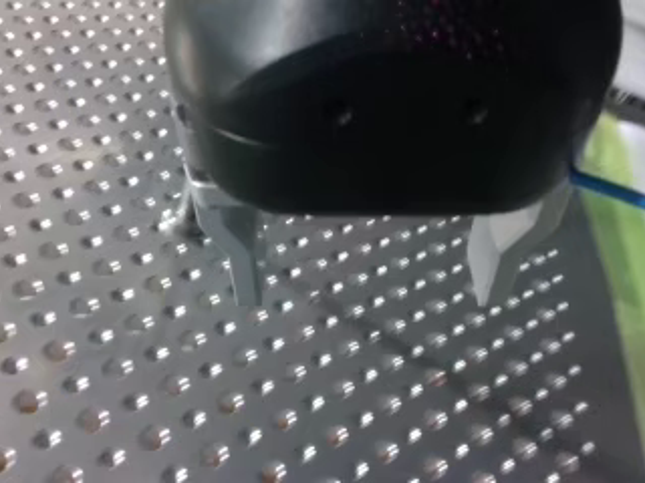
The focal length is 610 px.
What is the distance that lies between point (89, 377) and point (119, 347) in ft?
0.050

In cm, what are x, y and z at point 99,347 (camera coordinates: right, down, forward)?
(-7.7, 3.7, 21.2)

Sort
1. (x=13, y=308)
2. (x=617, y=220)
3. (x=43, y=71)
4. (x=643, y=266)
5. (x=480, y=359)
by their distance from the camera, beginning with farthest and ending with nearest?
1. (x=617, y=220)
2. (x=643, y=266)
3. (x=43, y=71)
4. (x=480, y=359)
5. (x=13, y=308)

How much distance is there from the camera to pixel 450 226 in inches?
12.91

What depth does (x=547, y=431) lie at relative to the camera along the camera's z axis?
0.254m

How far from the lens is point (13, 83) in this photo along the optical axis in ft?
0.949

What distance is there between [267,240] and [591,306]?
17.7cm

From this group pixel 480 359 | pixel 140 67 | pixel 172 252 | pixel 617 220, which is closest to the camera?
pixel 172 252

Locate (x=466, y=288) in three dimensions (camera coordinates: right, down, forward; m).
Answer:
(0.070, 0.023, 0.298)

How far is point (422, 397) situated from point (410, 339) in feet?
0.093

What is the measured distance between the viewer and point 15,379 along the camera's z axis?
195mm

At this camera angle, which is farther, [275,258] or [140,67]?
[140,67]

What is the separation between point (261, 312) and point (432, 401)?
0.078 m

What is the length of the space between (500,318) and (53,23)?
279mm

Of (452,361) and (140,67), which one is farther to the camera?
(140,67)

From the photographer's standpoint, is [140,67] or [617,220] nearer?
[140,67]

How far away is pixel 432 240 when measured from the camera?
1.033ft

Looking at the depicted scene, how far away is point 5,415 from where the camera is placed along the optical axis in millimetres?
186

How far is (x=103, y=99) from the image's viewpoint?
307mm

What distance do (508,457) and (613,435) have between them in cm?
6.0

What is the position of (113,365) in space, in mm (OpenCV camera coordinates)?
(-71, 42, 209)

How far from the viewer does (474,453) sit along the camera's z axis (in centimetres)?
23.4

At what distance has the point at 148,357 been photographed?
0.216 m
